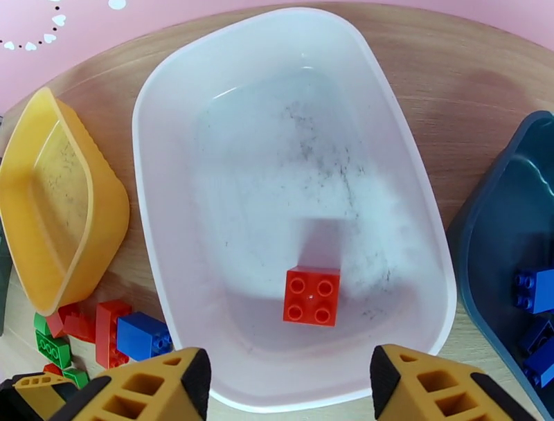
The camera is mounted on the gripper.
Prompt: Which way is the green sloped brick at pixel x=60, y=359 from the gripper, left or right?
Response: left

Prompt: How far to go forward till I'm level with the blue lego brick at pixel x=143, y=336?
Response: about 7.3 cm

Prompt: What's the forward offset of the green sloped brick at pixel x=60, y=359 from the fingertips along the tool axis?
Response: about 6.7 cm

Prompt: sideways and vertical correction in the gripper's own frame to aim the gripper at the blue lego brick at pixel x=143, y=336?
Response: 11.5 cm left, 8.7 cm down

